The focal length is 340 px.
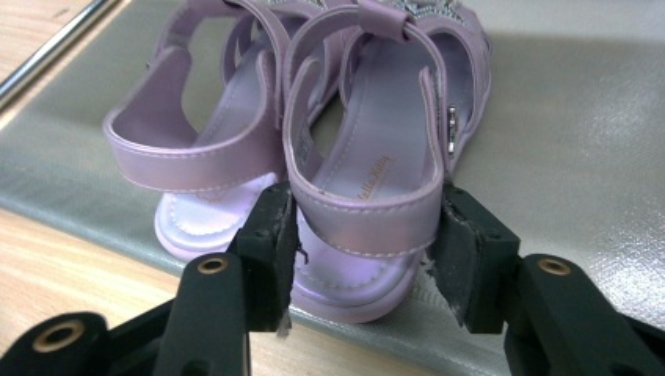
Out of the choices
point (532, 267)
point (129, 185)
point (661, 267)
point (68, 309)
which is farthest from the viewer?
point (129, 185)

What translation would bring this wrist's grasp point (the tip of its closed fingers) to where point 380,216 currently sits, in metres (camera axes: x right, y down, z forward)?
(0.003, 0.000, -0.032)

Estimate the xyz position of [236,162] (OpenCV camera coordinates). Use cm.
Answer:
(-3.2, -0.9, 11.5)

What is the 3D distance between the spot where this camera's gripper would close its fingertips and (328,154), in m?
0.059

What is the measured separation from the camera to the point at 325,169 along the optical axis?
0.157m

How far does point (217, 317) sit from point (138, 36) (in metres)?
0.275

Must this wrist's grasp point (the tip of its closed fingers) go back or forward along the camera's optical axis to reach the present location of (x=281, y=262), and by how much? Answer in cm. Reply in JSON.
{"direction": "back", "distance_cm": 3.5}

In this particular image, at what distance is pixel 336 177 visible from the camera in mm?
153

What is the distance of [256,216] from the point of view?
3.23 inches

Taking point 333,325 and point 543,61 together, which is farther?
point 543,61

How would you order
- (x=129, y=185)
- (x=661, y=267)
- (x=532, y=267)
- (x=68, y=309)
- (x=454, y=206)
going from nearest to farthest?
(x=532, y=267), (x=454, y=206), (x=661, y=267), (x=68, y=309), (x=129, y=185)

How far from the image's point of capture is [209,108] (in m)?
0.205

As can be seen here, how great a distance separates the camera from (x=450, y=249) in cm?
8.5

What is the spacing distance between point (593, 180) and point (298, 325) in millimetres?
141

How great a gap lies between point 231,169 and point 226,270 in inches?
2.17

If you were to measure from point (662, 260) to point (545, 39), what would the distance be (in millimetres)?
133

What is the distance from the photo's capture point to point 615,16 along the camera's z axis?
198mm

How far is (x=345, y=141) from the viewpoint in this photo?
163 mm

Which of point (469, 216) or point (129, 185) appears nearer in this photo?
point (469, 216)

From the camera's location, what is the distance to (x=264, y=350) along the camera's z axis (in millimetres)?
133

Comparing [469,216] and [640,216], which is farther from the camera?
[640,216]

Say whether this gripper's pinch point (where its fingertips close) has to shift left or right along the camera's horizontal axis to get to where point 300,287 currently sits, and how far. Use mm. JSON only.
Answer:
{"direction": "left", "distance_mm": 19}

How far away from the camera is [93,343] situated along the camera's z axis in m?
0.053

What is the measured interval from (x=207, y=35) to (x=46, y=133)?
12.3cm

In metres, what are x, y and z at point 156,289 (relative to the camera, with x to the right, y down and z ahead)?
(-0.080, 0.046, 0.154)

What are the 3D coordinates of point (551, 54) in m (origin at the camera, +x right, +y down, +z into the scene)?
(0.124, -0.075, 0.191)

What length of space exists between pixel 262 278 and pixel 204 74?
18.8 centimetres
